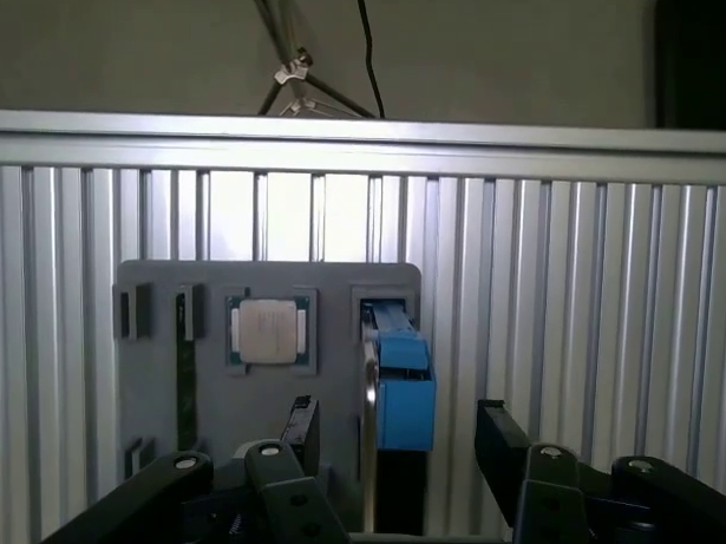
The depth offset of the spot at (64, 231) relative to the disk at (403, 386) is 15 centimetres.
The distance from the camera to the spot at (636, 35) is 110 centimetres.
The 3D distance between the disk at (403, 386) and the spot at (636, 35) comes to 128 centimetres.
The distance from the camera to the spot at (293, 506) comes out to 9 centimetres.
